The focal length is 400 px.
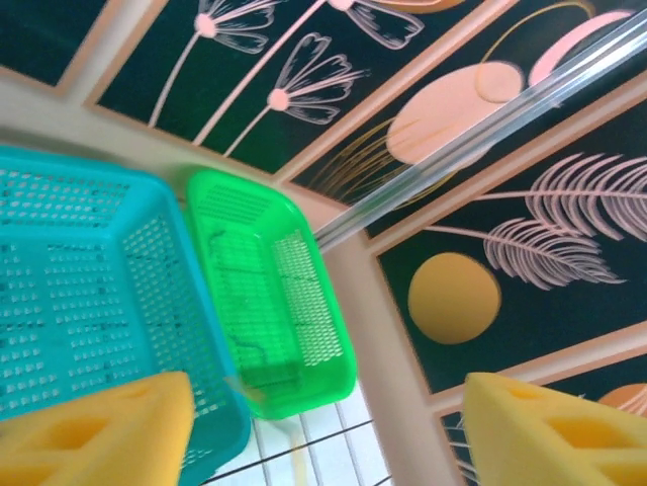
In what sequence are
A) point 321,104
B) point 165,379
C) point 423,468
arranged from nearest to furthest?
point 165,379
point 321,104
point 423,468

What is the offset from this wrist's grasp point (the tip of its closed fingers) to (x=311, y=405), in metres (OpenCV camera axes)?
(-0.014, 0.182, 0.444)

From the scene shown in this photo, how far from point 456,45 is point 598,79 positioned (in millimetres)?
297

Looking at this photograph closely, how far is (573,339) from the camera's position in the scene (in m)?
0.65

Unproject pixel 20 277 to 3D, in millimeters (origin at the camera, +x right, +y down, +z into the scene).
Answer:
(-328, 35, 431)

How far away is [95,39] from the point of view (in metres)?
0.42

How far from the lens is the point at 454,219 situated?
80.6 centimetres

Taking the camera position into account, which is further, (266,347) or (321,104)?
(266,347)

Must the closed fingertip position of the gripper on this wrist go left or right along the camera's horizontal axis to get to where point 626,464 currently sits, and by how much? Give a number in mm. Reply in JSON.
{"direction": "right", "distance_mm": 43}

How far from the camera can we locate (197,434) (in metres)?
0.45

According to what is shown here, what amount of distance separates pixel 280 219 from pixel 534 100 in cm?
51.2

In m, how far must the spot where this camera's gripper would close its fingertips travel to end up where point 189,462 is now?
0.36

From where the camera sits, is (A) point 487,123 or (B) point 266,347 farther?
(A) point 487,123

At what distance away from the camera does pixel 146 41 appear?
1.429 ft

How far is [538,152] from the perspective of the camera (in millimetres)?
723

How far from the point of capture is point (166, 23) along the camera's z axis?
1.397ft

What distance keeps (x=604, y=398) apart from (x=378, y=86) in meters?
0.59

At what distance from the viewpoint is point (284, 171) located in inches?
28.48

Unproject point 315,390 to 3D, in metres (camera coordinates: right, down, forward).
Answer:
(-0.009, 0.227, 0.626)

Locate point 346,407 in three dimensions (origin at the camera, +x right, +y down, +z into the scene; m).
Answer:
(0.046, 0.302, 0.743)

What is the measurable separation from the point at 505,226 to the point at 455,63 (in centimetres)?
31.1

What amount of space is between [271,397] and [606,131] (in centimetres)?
69.8

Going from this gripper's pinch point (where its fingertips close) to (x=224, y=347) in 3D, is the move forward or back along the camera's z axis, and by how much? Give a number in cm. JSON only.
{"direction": "forward", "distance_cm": 37.0}

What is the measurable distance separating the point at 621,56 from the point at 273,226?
65.6 cm

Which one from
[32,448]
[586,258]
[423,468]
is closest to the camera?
[32,448]

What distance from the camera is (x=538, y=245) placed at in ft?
2.31

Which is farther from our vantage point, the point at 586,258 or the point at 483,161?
the point at 483,161
